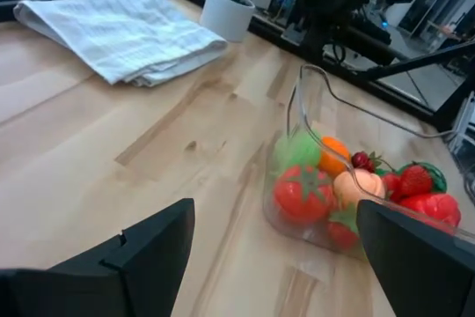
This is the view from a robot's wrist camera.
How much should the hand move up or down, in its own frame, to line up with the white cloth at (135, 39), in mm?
Up: 78 millimeters
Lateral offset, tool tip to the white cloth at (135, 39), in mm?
Left: 153 millimeters
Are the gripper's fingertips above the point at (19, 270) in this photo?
Yes
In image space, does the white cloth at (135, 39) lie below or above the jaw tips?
Above
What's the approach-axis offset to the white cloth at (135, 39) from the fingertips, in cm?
27.8 centimeters
